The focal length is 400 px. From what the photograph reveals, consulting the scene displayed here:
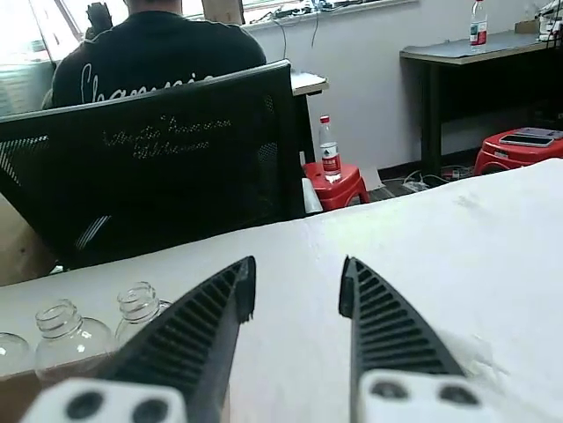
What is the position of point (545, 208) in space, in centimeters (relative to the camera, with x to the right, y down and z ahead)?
(30.4, 0.4, 45.1)

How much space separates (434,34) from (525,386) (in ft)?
6.766

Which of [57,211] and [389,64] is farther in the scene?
[389,64]

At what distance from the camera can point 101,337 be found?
22.1cm

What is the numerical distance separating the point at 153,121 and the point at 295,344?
38.9 centimetres

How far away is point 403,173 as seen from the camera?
2.239 m

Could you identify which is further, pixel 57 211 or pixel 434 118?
pixel 434 118

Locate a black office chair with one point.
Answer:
[176,150]

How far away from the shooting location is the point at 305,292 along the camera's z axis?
0.400 metres

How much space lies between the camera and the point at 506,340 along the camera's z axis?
30.3 centimetres

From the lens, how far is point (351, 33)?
6.317 feet

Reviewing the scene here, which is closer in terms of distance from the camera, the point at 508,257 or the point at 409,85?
the point at 508,257

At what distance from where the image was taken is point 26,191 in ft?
1.965

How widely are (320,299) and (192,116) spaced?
0.340 m

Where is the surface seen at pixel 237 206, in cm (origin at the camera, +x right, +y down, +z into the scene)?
(-6.5, 0.3, 66.9)

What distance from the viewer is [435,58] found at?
1.711 m

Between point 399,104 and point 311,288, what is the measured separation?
190.3 cm

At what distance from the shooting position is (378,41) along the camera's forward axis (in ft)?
6.420
